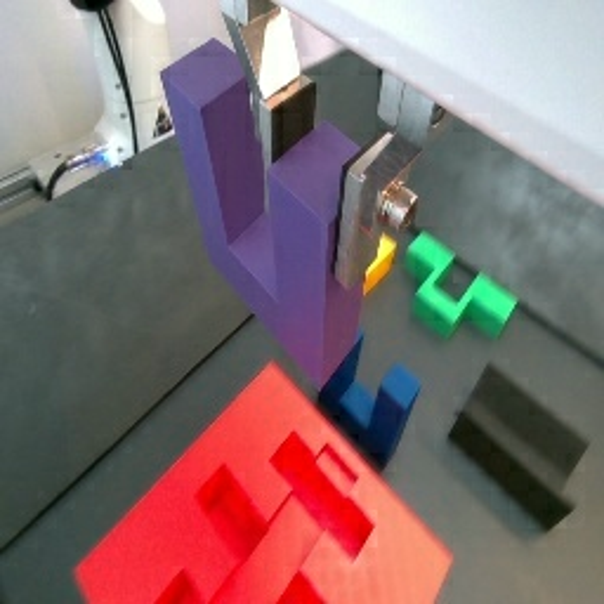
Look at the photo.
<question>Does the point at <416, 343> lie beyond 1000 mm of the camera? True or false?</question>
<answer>False</answer>
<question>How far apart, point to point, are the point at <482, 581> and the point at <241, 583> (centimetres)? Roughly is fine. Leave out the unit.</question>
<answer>24</answer>
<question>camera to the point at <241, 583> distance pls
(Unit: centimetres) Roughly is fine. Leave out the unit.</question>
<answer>31</answer>
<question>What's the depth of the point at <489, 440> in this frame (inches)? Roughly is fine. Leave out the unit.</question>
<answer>16</answer>
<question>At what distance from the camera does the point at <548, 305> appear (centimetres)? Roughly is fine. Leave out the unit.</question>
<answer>54</answer>
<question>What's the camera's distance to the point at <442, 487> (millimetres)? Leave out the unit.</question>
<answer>411</answer>
